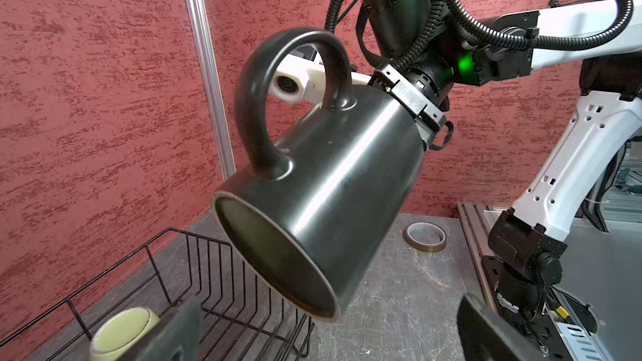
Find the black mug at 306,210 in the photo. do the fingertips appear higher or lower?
The fingertips are lower in the photo.
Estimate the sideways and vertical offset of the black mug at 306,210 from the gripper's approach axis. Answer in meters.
Aligning the claw with the black mug at 306,210 in the end effector's frame takes 0.009 meters to the left and 0.022 meters up.
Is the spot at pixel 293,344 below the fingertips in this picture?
Yes.
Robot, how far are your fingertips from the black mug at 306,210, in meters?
The fingertips are 0.035 meters from the black mug at 306,210.
